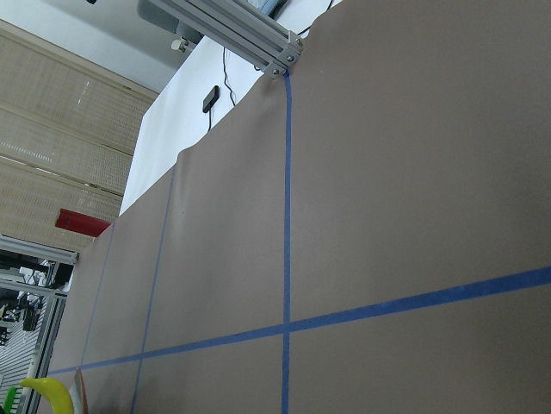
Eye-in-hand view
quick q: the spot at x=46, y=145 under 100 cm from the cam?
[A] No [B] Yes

[A]

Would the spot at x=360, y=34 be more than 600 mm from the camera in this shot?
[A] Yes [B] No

[B]

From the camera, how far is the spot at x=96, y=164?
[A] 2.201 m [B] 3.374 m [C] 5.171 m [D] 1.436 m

[A]

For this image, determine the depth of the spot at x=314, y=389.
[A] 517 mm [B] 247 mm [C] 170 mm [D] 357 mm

[D]

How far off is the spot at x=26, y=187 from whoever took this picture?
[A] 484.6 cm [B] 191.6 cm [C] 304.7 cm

[B]

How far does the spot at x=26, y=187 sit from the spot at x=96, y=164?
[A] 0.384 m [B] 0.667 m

[A]

